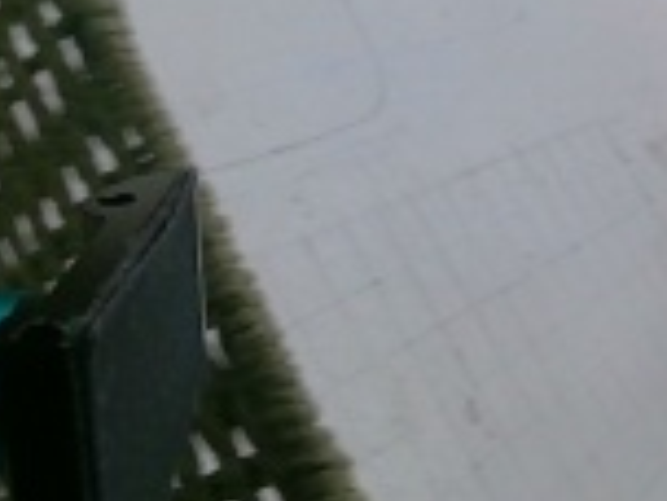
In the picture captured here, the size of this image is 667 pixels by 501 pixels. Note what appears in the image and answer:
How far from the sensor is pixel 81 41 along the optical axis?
0.511 feet

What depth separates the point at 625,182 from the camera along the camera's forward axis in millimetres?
463

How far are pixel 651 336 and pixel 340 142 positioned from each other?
0.572ft

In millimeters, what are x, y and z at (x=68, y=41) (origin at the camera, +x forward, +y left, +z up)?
(158, 44, 35)

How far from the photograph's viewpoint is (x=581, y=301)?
400 mm

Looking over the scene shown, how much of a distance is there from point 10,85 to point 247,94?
0.542 ft

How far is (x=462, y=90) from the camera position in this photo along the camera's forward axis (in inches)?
16.19

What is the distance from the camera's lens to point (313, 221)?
328 millimetres

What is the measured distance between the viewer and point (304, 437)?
144 mm

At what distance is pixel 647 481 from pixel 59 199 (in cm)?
28.7

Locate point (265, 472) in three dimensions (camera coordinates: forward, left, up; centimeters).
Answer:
(14.9, 1.0, -3.4)

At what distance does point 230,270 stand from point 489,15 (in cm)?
33.9

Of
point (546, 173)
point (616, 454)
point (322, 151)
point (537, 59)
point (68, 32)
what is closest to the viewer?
point (68, 32)

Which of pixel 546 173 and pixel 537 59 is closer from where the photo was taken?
pixel 546 173

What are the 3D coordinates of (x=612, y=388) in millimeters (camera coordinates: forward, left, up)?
(388, -114, -56)

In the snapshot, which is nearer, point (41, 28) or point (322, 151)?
point (41, 28)

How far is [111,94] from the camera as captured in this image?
153 millimetres

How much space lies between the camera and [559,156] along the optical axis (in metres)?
0.437

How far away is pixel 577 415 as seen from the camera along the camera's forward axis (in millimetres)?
367

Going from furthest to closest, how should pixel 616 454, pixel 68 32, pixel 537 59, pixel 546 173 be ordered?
1. pixel 537 59
2. pixel 546 173
3. pixel 616 454
4. pixel 68 32

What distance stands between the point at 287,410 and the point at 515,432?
21.6 cm

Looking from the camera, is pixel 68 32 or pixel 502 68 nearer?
pixel 68 32

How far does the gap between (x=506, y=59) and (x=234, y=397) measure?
33.0 centimetres
